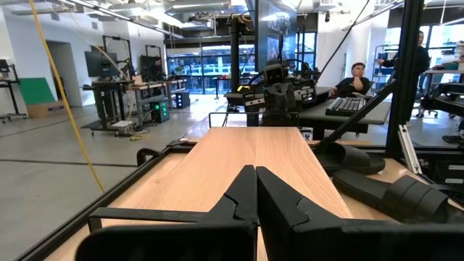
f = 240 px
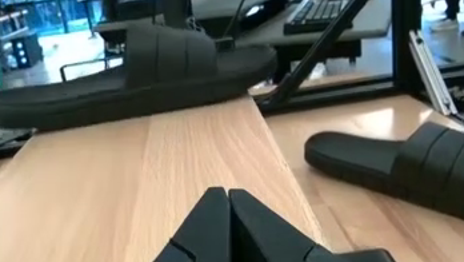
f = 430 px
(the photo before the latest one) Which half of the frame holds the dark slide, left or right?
right
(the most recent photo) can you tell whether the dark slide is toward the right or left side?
right
